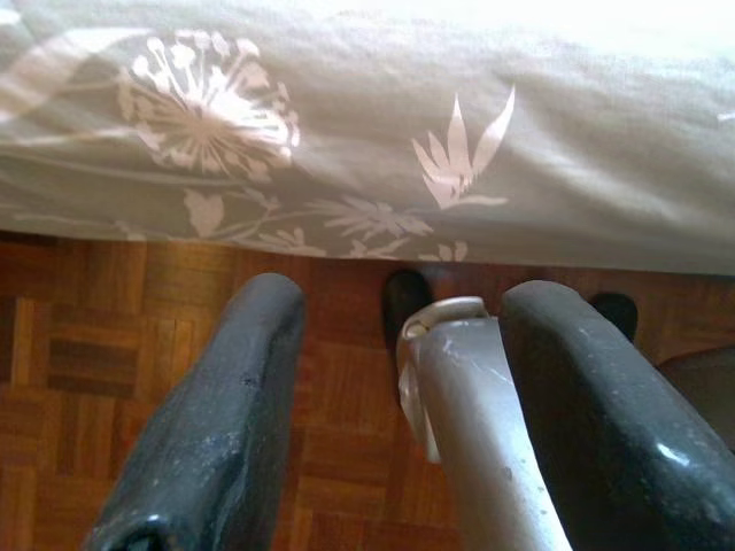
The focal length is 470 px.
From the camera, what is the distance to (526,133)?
211 mm

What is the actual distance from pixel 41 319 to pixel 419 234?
672mm

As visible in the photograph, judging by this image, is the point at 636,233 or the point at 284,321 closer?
the point at 284,321

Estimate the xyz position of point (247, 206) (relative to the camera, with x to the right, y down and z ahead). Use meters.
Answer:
(-0.073, -0.043, 0.276)

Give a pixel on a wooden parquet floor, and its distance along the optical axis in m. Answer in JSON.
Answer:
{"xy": [69, 367], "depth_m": 0.696}

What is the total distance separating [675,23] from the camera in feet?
0.621

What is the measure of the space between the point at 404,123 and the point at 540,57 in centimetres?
6.4

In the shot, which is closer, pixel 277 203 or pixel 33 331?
pixel 277 203

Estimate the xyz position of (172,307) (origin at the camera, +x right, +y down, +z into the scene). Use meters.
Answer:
(-0.289, 0.044, 0.679)

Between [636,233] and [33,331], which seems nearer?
[636,233]

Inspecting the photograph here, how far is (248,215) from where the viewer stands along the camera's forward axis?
288 mm

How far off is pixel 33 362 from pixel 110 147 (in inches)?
24.71

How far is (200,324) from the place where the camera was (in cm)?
67.8

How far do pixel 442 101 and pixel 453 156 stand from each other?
0.088ft

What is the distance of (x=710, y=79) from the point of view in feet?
0.631

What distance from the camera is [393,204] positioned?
25.4cm

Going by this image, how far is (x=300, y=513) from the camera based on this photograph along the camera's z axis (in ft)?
2.335

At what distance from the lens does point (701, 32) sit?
0.189 meters
